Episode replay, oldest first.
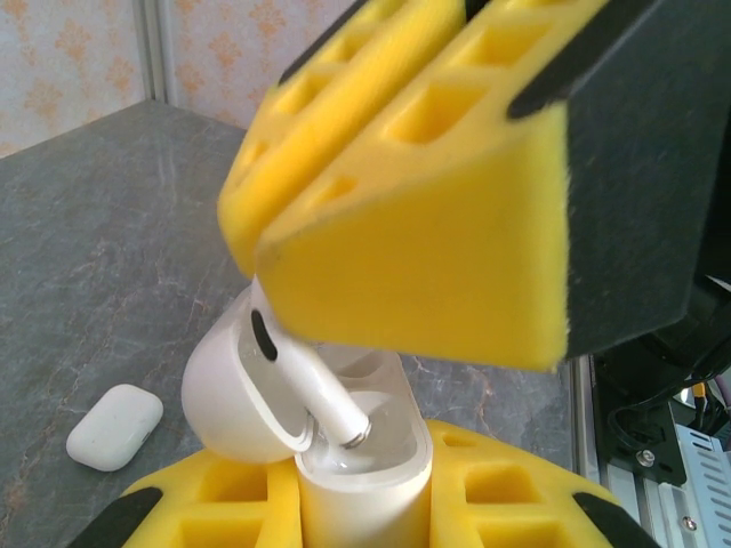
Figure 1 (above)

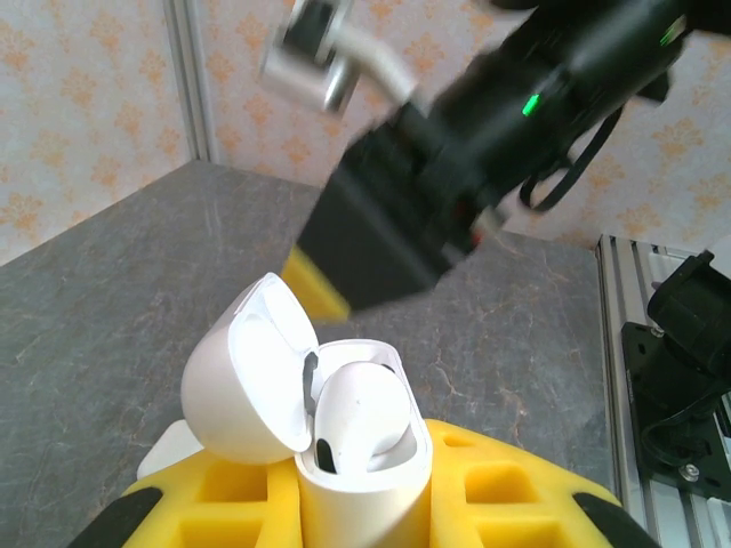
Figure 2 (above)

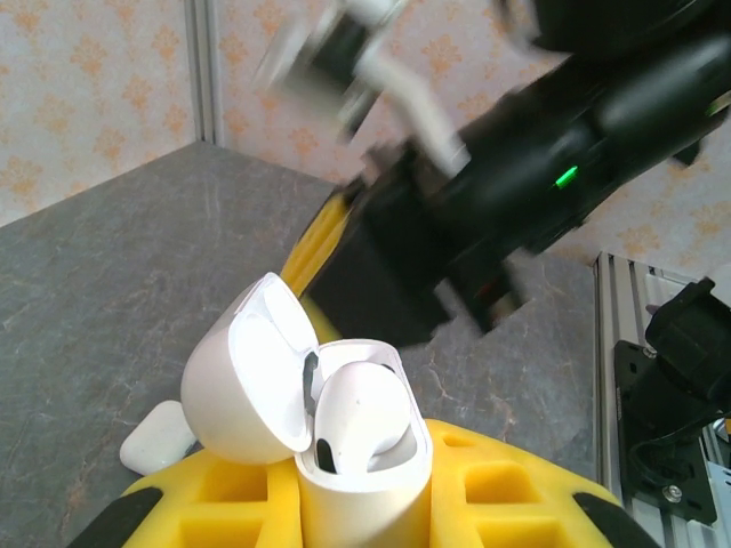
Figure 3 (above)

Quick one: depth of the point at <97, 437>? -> 352 millimeters
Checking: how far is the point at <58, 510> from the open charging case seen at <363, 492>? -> 350 millimeters
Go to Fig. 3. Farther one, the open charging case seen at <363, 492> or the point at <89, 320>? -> The point at <89, 320>
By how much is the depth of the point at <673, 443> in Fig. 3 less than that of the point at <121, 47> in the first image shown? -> 290 millimeters
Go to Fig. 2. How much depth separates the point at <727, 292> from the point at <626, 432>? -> 67 millimeters
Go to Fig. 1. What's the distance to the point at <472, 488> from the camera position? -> 67 millimeters
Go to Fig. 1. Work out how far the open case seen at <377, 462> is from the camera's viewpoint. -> 64 millimeters
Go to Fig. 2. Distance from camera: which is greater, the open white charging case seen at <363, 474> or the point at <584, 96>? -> The point at <584, 96>
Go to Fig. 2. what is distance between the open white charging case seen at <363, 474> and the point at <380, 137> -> 130 millimeters
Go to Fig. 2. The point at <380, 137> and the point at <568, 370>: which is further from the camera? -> The point at <568, 370>
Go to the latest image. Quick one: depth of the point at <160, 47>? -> 708 millimeters
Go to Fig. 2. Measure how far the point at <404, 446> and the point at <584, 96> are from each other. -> 169 millimeters
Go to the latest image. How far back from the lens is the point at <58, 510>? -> 307 millimeters
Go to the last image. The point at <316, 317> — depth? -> 172 millimeters
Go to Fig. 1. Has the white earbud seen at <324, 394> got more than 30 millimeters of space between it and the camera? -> Yep
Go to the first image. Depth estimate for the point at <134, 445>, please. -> 303 millimeters
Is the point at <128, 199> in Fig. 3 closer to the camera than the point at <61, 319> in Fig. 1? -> Nope
